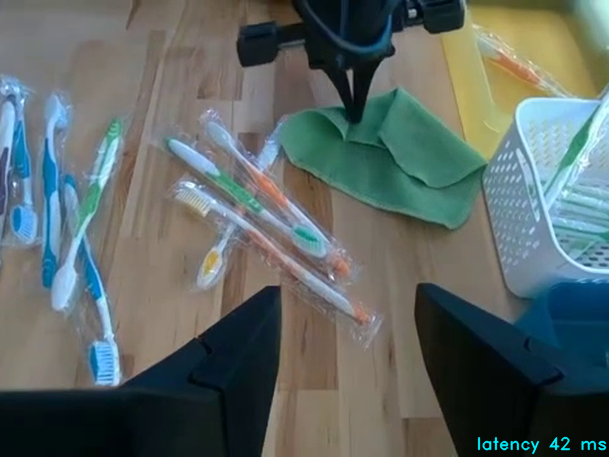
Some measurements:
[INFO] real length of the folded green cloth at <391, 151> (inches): 7.0
